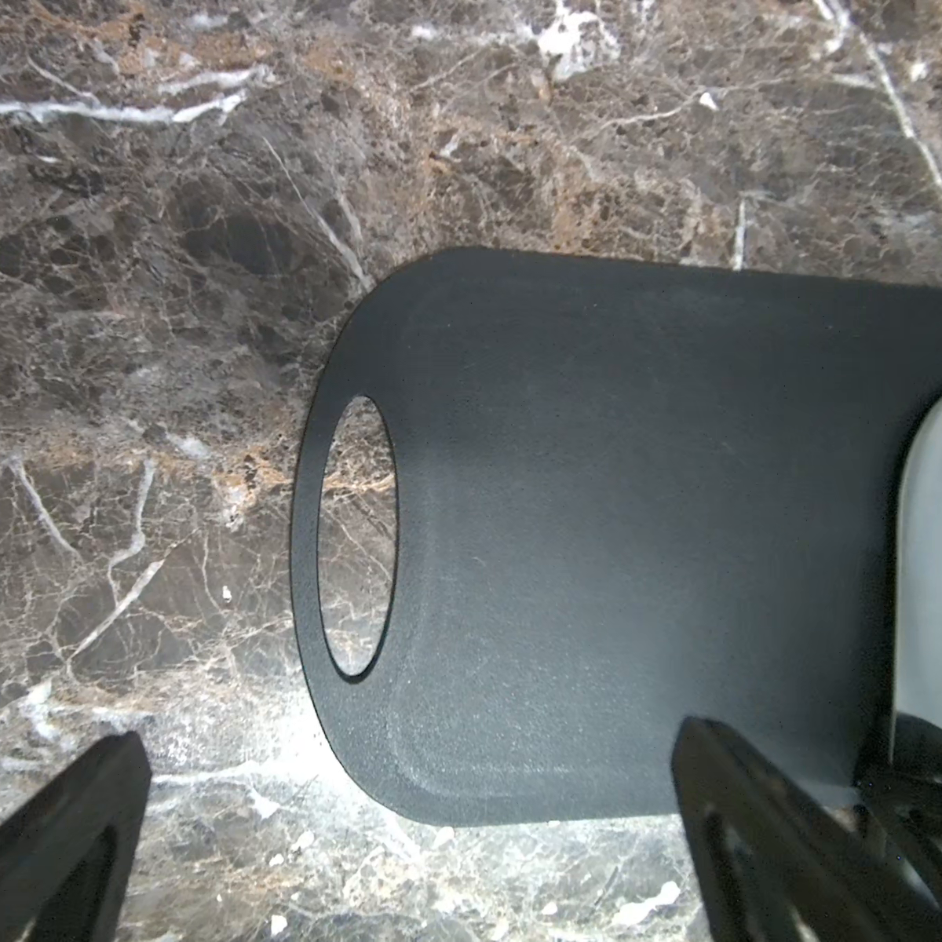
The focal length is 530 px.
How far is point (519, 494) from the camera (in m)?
0.21
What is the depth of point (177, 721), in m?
0.20
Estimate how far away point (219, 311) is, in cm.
19.5
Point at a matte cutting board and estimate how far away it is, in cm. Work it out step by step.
Position in the image: (651, 429)
Endpoints: (632, 814), (678, 267)
Apparent size = sqrt((678 - 632)^2 + (814 - 267)^2) = 549 px
Real size ≈ 21.2 cm
Distance from the camera = focal length * real size / apparent size = 530 * 21.2 / 549 = 20.5 cm
